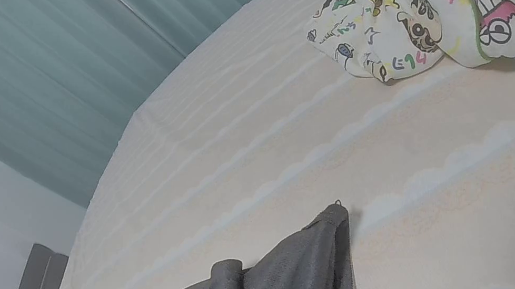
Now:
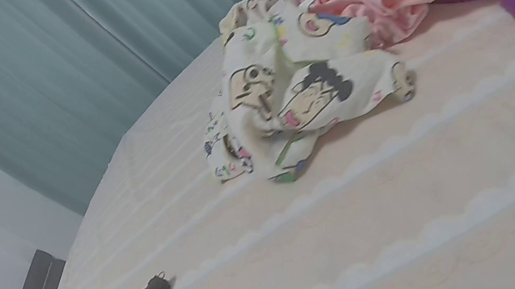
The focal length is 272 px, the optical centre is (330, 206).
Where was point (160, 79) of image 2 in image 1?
[176, 55]
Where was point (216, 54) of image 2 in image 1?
[261, 10]
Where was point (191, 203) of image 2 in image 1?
[324, 119]
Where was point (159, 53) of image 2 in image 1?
[176, 28]
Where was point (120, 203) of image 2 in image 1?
[153, 165]
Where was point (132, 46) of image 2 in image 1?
[147, 18]
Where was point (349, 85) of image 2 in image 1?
out of view
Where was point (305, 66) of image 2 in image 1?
out of view
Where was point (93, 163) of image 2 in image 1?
[98, 149]
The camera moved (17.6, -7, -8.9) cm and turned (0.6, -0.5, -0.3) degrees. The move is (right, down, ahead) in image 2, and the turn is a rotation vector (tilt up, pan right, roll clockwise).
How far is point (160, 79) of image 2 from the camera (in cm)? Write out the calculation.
In image 1: (176, 55)
Lens distortion: too large to triangulate
Estimated depth ≈ 137.5 cm
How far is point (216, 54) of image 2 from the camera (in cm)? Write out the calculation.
In image 1: (261, 10)
Lens distortion: too large to triangulate
Estimated depth ≈ 76.7 cm
